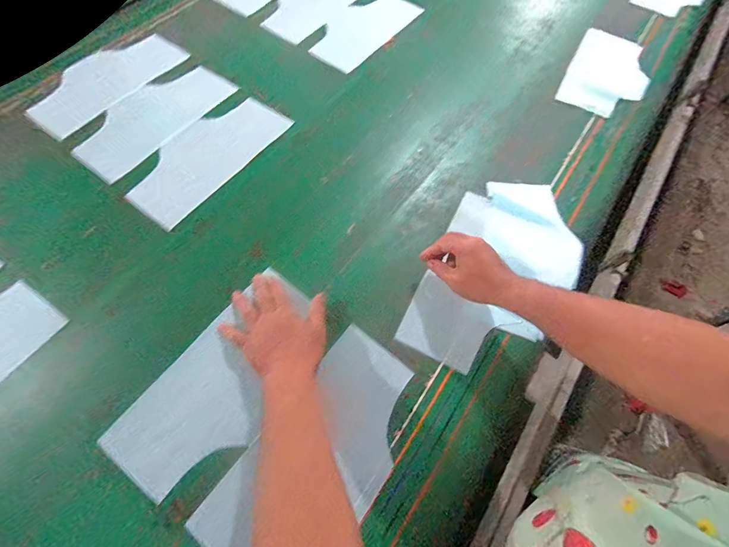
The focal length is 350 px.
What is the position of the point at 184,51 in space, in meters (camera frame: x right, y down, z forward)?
(-0.427, -0.526, 0.829)

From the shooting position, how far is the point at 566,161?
0.719 metres

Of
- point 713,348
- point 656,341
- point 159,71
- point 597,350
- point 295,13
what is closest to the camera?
point 713,348

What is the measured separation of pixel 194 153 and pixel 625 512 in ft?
2.707

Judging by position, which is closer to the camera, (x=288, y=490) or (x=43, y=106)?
(x=288, y=490)

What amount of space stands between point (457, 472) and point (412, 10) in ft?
3.562

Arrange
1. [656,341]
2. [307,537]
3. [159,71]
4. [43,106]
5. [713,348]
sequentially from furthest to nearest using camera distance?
[159,71] → [43,106] → [656,341] → [713,348] → [307,537]

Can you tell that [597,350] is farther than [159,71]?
No

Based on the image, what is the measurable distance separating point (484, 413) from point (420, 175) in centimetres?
44.1

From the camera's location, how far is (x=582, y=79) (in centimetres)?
84.5

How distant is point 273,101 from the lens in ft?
2.488

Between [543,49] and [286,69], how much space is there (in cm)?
62.8

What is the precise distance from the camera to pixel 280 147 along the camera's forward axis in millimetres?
729

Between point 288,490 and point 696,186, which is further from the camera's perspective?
point 696,186

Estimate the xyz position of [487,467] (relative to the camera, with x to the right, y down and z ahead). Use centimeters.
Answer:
(17.3, 27.1, 49.1)

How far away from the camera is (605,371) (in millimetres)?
417

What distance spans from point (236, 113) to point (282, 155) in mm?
141

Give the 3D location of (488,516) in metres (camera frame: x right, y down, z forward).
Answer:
(0.163, 0.319, 0.459)

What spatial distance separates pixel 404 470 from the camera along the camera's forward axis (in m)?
0.476

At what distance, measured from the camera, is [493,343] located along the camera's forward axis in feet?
1.828

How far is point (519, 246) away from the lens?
630mm

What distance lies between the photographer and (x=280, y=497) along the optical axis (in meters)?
0.311

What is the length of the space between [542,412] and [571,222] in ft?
1.179
